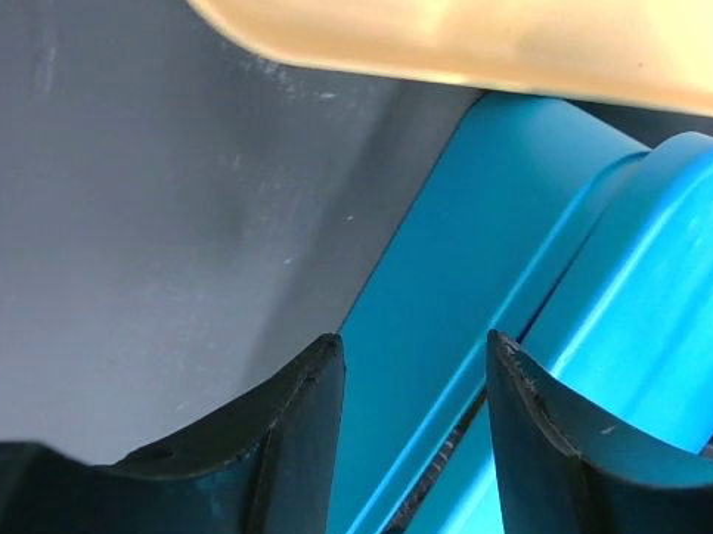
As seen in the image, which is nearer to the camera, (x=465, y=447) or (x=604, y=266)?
(x=604, y=266)

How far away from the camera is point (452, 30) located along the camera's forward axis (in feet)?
0.499

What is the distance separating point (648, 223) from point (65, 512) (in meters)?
0.128

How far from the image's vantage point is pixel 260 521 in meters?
0.076

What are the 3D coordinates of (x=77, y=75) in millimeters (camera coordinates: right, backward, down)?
(-57, -124, -40)

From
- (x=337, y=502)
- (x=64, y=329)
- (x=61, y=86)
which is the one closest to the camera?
(x=61, y=86)

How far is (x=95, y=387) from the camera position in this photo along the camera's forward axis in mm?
172

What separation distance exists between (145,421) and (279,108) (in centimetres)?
10.8

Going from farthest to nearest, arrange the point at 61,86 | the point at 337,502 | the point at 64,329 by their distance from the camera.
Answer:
the point at 337,502
the point at 64,329
the point at 61,86

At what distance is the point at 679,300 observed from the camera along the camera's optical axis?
0.506 feet

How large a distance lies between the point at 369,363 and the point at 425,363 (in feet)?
0.082

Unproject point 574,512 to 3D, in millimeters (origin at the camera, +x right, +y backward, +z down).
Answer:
(25, -63, 28)

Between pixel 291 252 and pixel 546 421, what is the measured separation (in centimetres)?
10.5

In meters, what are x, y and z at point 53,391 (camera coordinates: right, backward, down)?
(-0.083, -0.166, 0.035)

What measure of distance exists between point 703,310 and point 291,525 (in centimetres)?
14.0

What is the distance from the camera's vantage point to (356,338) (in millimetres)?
194

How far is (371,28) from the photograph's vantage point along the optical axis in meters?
0.142

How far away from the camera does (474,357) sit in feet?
0.506

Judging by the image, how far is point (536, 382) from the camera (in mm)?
104

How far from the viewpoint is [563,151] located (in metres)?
0.147

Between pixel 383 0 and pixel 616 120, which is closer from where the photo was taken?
pixel 383 0

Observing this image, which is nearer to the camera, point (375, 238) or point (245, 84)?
point (245, 84)

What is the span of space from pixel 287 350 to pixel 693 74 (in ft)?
0.592
